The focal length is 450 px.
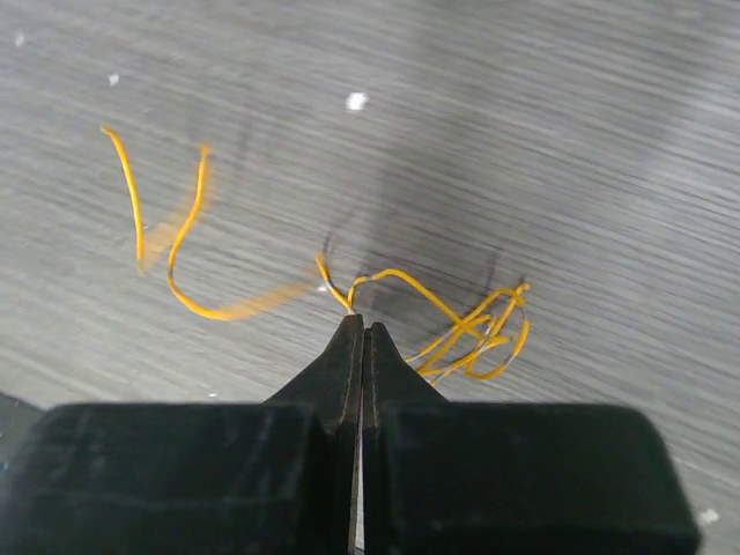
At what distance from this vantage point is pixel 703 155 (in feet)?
0.372

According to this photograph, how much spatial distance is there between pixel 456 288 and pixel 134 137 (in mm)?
118

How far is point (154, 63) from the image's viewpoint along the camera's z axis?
0.138m

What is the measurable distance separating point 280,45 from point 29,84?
0.306ft

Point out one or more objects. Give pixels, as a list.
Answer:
- loose curved strand (172, 280)

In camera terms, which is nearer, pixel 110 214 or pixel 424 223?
pixel 424 223

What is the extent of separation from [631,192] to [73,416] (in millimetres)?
131

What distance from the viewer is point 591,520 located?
3.0 centimetres

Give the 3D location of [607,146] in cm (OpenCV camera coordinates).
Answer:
(6.2, -3.4, 11.8)

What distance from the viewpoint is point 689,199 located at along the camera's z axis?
0.388 ft

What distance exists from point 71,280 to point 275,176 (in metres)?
0.107

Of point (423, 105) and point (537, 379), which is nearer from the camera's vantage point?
point (423, 105)

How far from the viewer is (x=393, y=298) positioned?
0.152 meters

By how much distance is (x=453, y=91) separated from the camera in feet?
0.398

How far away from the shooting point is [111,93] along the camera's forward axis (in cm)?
14.6

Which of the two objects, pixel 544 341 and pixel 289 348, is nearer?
pixel 544 341

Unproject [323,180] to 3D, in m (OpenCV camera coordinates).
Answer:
(-0.015, -0.030, 0.141)

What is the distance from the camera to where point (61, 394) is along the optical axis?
8.59 inches
